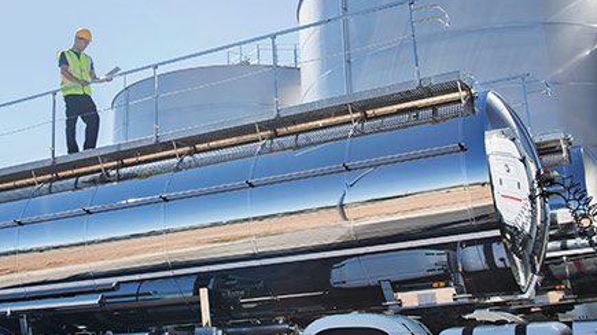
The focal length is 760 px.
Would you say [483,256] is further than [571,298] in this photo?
No

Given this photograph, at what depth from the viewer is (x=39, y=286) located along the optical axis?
1013 cm

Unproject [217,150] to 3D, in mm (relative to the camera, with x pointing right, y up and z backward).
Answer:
(-1017, 217, -9499)

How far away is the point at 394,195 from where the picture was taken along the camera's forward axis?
7.62 metres

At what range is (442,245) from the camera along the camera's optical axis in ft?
24.5

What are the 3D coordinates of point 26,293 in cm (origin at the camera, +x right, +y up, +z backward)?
(-367, -169, -1023)

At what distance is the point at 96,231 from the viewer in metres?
9.63

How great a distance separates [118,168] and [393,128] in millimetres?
4091

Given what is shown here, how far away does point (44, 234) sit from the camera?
1015 cm

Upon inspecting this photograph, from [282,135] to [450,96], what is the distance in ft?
6.90

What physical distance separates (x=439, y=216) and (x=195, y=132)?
143 inches

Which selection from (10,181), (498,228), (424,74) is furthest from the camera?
(424,74)

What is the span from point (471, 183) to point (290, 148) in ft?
7.59

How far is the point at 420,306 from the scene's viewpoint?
7.66m

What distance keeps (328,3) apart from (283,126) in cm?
1122

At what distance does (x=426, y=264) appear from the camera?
7.63 m

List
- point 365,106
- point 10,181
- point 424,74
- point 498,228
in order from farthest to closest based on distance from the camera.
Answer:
point 424,74, point 10,181, point 365,106, point 498,228

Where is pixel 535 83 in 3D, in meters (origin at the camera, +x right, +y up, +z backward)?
(5.13, 1.83, -16.41)

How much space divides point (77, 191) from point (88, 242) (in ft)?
2.96

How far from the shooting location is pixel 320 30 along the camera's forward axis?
19373 millimetres

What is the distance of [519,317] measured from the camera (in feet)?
27.8

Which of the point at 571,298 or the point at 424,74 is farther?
the point at 424,74
